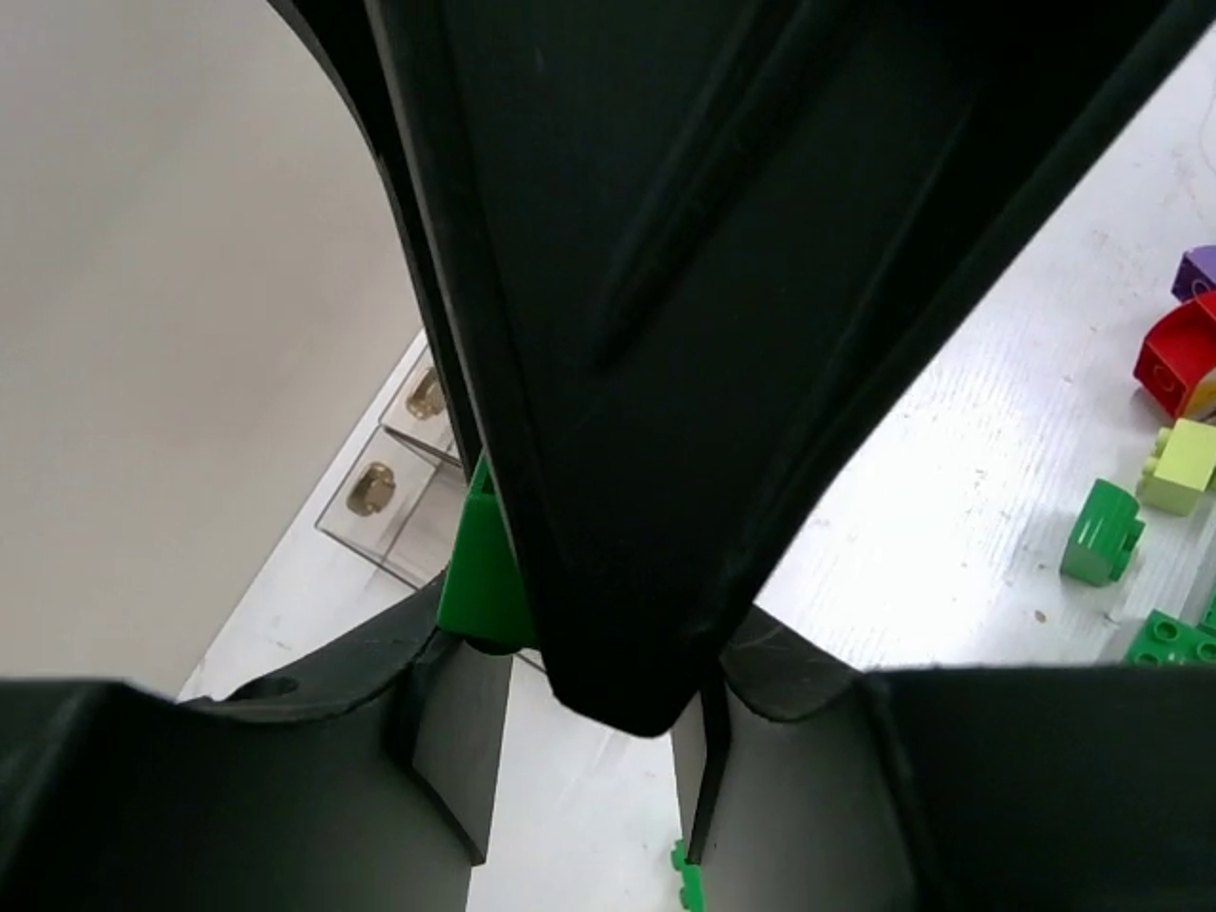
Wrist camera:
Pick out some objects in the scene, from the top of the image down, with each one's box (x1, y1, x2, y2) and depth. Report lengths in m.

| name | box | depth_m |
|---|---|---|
| yellow toy block | [1138, 418, 1216, 515] | 0.324 |
| clear plastic box | [317, 429, 466, 587] | 0.529 |

